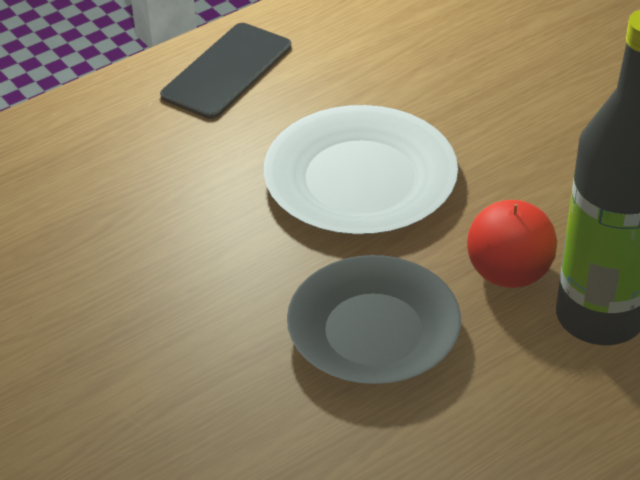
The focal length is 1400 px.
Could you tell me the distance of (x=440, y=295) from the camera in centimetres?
119.3

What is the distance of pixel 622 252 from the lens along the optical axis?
1.093 m

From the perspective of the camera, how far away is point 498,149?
1.352 metres

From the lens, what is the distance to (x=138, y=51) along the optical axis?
9.250ft

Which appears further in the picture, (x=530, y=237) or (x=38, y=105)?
(x=38, y=105)

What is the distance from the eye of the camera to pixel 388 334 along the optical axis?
1179 mm

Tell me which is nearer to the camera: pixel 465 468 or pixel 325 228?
pixel 465 468

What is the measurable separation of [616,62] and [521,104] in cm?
12.4

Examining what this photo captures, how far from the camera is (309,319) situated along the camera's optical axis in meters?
1.183

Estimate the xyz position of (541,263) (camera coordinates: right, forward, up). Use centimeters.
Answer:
(18.7, 118.1, -2.0)

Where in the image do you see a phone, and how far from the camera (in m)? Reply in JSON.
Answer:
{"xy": [225, 70], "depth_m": 1.438}

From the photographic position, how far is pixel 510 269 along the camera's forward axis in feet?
3.861

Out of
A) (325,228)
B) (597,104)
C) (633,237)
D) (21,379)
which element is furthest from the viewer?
(597,104)

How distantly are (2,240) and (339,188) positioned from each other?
31.3 centimetres

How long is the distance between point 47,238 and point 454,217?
1.221ft

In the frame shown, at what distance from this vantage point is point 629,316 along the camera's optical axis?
114.9 cm

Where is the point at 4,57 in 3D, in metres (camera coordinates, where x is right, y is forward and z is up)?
(-0.634, 2.815, 0.366)

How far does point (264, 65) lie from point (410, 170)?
216 millimetres
